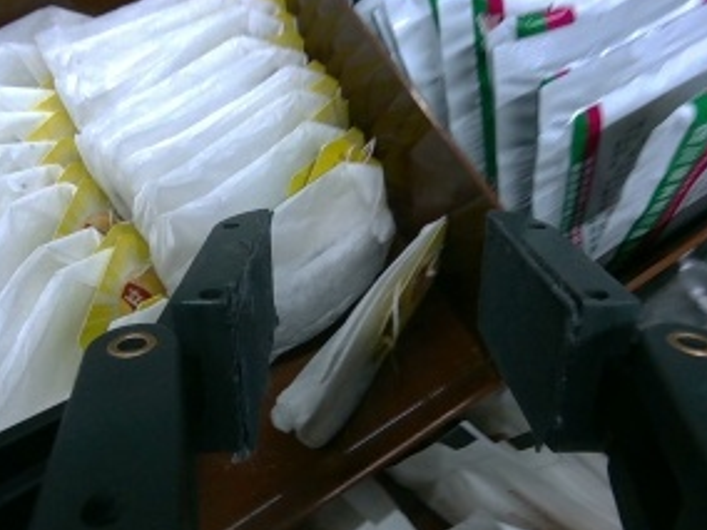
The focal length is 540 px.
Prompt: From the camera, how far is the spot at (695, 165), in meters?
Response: 0.111 meters

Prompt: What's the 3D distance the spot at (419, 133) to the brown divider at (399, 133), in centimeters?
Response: 0.8 centimeters

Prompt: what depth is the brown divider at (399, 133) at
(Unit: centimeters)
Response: 12.8 centimeters

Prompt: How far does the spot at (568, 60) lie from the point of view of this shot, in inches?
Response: 4.4 inches

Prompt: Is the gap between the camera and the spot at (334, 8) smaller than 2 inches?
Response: no

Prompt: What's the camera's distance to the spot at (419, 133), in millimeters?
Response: 122 millimeters

